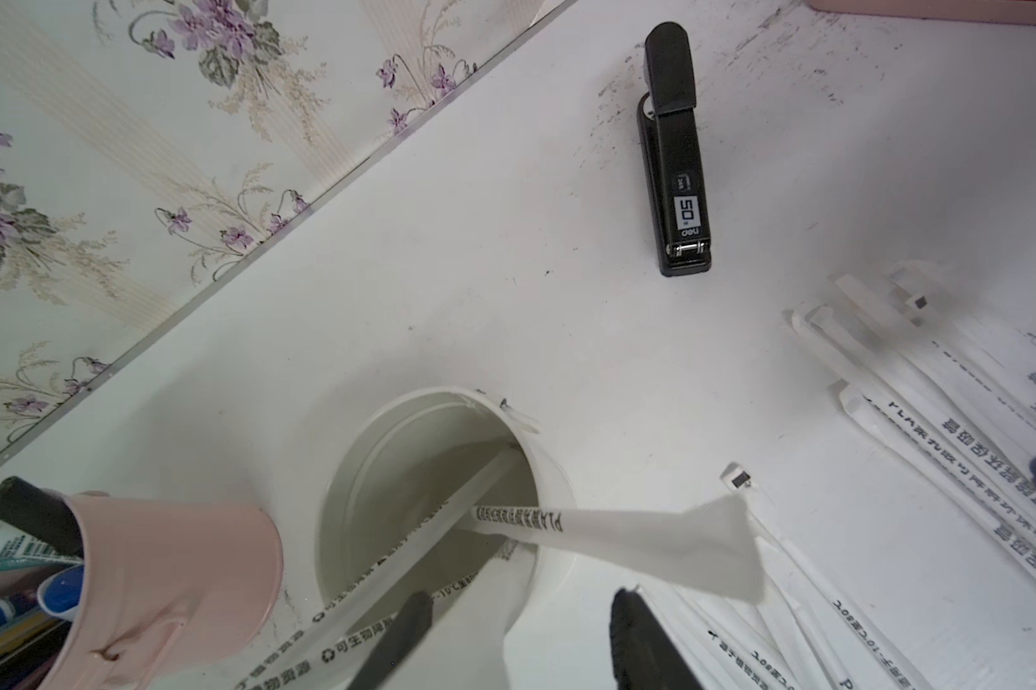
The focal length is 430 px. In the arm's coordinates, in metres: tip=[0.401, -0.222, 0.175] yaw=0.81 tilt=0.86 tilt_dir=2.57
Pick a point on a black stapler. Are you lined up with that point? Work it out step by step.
Black stapler: pixel (668, 130)
Spot straight below the gripper: (593, 573)
Gap right in the image ≈ 0.065 m
Gap up in the image ≈ 0.244 m
Image right, in the arm's axes = (cos(yaw), sin(yaw)) = (cos(0.81), sin(0.81)) = (0.689, 0.724)
Image up, in the arm's axes = (-sin(yaw), cos(yaw)) = (-0.724, 0.689)
Move = gap right × image right + gap up × image up = 0.065 × (0.689, 0.724) + 0.244 × (-0.724, 0.689) = (-0.132, 0.215) m
Goal = tip + move = (0.401, -0.222) + (-0.132, 0.215) = (0.269, -0.007) m
Distance to move = √((-0.132)² + 0.215²) = 0.252 m
Lined up (within 0.02 m)? 0.252 ≥ 0.02, so no
